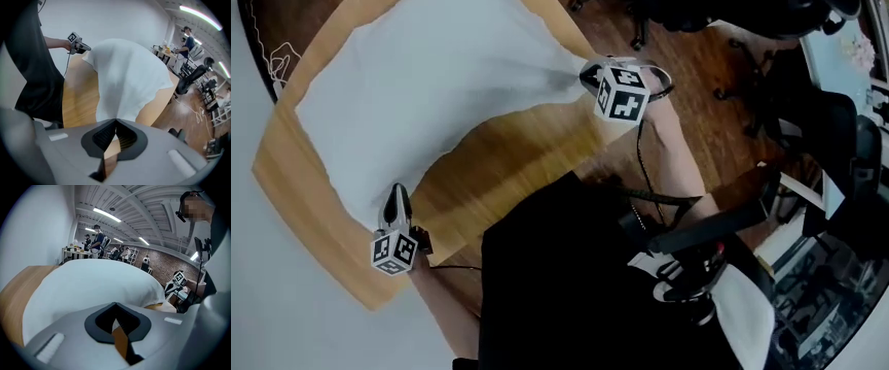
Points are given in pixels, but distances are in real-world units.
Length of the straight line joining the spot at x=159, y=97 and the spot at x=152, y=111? 8.2 cm
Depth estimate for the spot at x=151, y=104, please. 19.5 cm
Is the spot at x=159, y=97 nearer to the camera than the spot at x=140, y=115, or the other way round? the spot at x=140, y=115
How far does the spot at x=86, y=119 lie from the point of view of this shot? 17.9 cm
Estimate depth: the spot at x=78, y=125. 16.3 cm
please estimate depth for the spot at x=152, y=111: 17.9 cm
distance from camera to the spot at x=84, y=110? 19.7 cm
